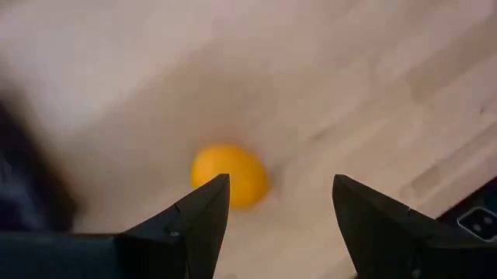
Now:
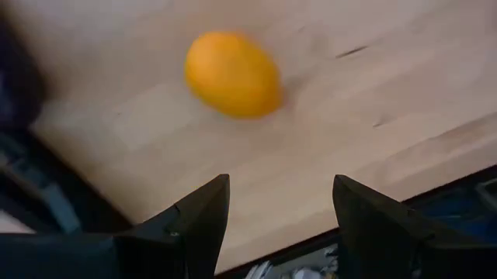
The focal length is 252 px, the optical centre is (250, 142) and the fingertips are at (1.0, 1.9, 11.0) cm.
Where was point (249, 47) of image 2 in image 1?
[238, 153]
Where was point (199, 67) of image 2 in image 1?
[201, 173]
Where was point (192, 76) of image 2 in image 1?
[196, 181]
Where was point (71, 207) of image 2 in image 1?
out of view
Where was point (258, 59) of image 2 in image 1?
[246, 161]
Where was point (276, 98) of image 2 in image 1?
[265, 186]
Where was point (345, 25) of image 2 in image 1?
[308, 116]
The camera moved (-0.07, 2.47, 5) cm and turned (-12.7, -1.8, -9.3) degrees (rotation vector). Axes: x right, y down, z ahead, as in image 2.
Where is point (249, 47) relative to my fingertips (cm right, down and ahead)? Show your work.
In image 1: (238, 153)
Lens distortion: small
With the camera's turn undone = (238, 153) rotated by (12.7, 1.8, 9.3) degrees = (249, 95)
Parallax in y = 95 − 47 = 48 px
Pixels from centre = 95 − 142 = -47 px
Depth = (focal length × move down − pixels from centre × move ahead) / parallax = (252 × 2.47 − (-47) × 5) / 48 = (622.44 − (-235)) / 48 = 857.44 / 48 = 17.9 cm
Right of the camera = (x − centre x) × depth / focal length = (249 − 250) × 17.9 / 252 = -0.1 cm
Down from the camera = (y − centre y) × depth / focal length = (47 − 142) × 17.9 / 252 = -6.7 cm
Offset = (right, down, depth) − fingertips = (-0.1, -6.7, 17.9) − (1.0, 1.9, 11.0) = (-1.1, -8.6, 6.9) cm
Between the fingers? no
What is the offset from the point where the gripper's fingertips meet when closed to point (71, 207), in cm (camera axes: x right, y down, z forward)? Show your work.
In image 1: out of view, so can't triangulate
Depth ≈ 23.3 cm
Right of the camera ≈ -16.8 cm
Down from the camera ≈ 6.1 cm
Offset = (right, down, depth) − fingertips = (-16.8, 6.1, 23.3) − (1.0, 1.9, 11.0) = (-17.8, 4.2, 12.3) cm
Between the fingers? no
